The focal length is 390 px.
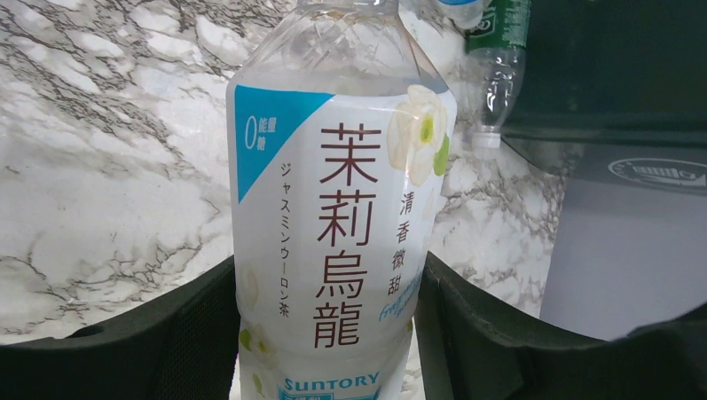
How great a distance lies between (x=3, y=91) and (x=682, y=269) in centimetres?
89.1

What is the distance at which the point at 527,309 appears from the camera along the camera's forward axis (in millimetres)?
717

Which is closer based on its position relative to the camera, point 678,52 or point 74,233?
point 74,233

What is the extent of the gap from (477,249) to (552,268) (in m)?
0.348

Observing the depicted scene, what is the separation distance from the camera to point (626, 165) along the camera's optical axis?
1.521 ft

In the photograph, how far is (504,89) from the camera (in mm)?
450

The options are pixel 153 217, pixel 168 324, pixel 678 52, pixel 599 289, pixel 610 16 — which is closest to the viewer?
pixel 168 324

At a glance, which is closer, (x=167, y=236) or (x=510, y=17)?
(x=167, y=236)

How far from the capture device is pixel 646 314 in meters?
0.681

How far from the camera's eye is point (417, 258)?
0.345 feet

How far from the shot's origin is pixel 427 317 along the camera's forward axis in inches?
4.50

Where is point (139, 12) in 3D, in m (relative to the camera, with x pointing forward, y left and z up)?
(0.229, 0.128, 0.112)

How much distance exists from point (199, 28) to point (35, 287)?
0.604ft

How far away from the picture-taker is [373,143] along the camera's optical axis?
0.270 ft

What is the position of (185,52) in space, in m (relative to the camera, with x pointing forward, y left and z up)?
(0.249, 0.109, 0.095)

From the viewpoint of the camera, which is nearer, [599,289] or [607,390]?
[607,390]

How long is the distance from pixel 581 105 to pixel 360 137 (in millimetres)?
416

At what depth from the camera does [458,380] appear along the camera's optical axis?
84mm

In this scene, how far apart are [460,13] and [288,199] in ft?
1.278

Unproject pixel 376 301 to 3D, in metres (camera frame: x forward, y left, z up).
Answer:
(0.100, -0.006, -0.027)

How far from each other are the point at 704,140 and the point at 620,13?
154mm

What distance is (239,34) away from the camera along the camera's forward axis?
27.2cm

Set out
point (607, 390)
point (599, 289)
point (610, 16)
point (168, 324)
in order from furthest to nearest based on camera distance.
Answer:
point (599, 289), point (610, 16), point (168, 324), point (607, 390)
